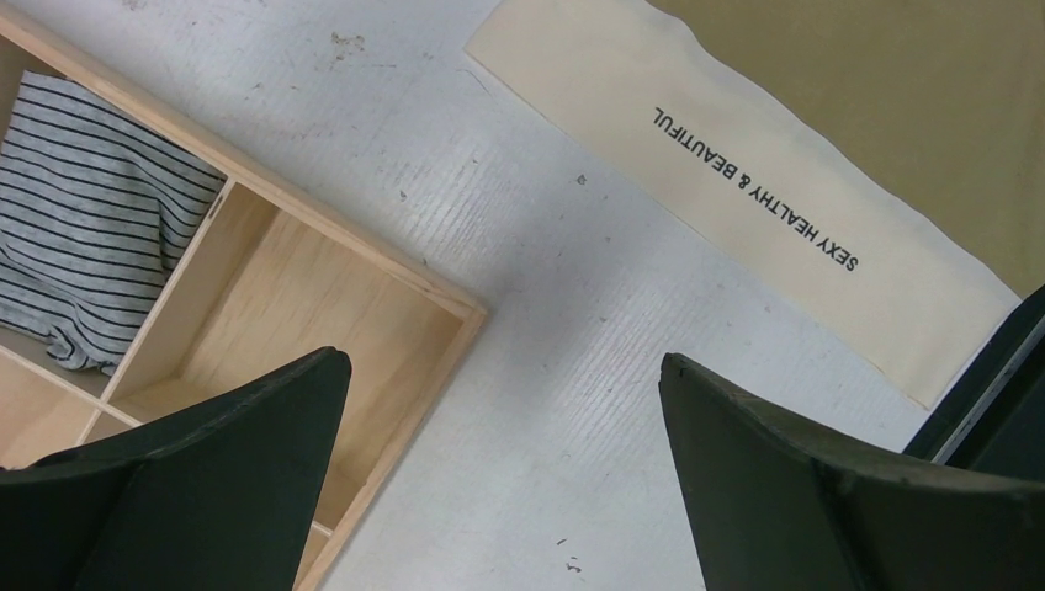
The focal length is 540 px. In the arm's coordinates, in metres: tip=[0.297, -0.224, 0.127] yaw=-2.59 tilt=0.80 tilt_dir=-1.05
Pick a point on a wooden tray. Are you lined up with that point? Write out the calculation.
Wooden tray: at (288, 283)
Going straight down, the gripper lands at: (503, 317)
Error right in the image ≈ -0.104 m
Error up in the image ≈ 0.017 m
Image right, in the arm's axes = (cos(yaw), sin(yaw)) = (cos(-2.59), sin(-2.59)) = (-0.852, -0.524)
Image up, in the arm's axes = (-sin(yaw), cos(yaw)) = (0.524, -0.852)
Move = error right × image right + error up × image up = -0.104 × (-0.852, -0.524) + 0.017 × (0.524, -0.852) = (0.098, 0.040) m
New position = tip + move = (0.297, -0.224) + (0.098, 0.040) = (0.395, -0.184) m
Length of the move = √(0.098² + 0.040²) = 0.106 m
Lined up (within 0.02 m)? 0.106 ≥ 0.02, so no
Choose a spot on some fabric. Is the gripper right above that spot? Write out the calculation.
Fabric: at (619, 76)
Going straight down, the gripper lands at: (503, 317)
Error right in the image ≈ 0.054 m
Error up in the image ≈ 0.117 m
Image right, in the arm's axes = (cos(yaw), sin(yaw)) = (cos(-2.59), sin(-2.59)) = (-0.852, -0.524)
Image up, in the arm's axes = (-sin(yaw), cos(yaw)) = (0.524, -0.852)
Move = error right × image right + error up × image up = 0.054 × (-0.852, -0.524) + 0.117 × (0.524, -0.852) = (0.015, -0.128) m
New position = tip + move = (0.297, -0.224) + (0.015, -0.128) = (0.312, -0.352) m
Length of the move = √(0.015² + (-0.128)²) = 0.129 m
Lined up (within 0.02 m)? 0.129 ≥ 0.02, so no
